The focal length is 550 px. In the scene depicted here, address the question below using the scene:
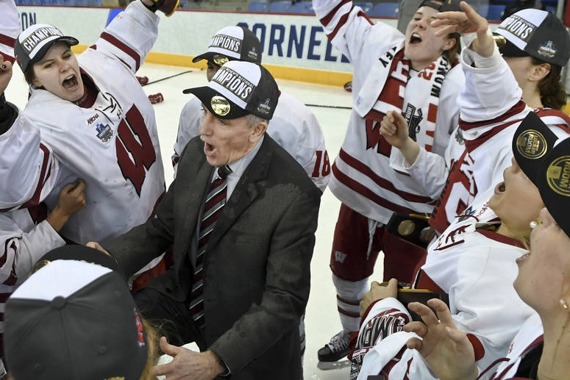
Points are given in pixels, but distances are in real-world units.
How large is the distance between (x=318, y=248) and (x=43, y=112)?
7.27 feet

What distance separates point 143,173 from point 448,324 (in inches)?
59.0

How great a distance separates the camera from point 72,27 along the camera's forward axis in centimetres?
1129

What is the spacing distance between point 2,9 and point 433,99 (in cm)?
223

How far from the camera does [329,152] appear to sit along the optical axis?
5.48 metres

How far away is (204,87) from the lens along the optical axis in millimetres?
1827

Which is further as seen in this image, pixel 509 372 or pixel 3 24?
pixel 3 24

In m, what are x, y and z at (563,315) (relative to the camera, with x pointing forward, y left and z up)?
(0.94, -0.46, -0.21)

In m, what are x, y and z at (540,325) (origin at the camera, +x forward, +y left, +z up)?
(1.15, -0.51, -0.27)

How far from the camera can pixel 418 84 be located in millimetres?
2479

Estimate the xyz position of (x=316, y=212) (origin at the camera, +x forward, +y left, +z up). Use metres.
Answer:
(1.75, -0.10, -0.07)

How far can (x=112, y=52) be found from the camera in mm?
2530

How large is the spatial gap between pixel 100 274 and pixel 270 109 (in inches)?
38.2

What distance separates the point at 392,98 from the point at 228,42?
852 millimetres

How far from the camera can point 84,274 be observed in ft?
3.12

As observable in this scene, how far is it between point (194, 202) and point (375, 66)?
4.07ft

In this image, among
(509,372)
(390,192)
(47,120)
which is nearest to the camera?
(509,372)

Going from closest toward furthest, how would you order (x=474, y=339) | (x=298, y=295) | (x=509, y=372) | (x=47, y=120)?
1. (x=509, y=372)
2. (x=474, y=339)
3. (x=298, y=295)
4. (x=47, y=120)

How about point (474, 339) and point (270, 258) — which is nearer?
point (474, 339)

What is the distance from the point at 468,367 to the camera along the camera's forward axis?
4.02ft

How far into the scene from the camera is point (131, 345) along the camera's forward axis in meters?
0.92

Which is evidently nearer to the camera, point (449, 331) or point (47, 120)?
point (449, 331)

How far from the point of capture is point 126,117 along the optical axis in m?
2.31
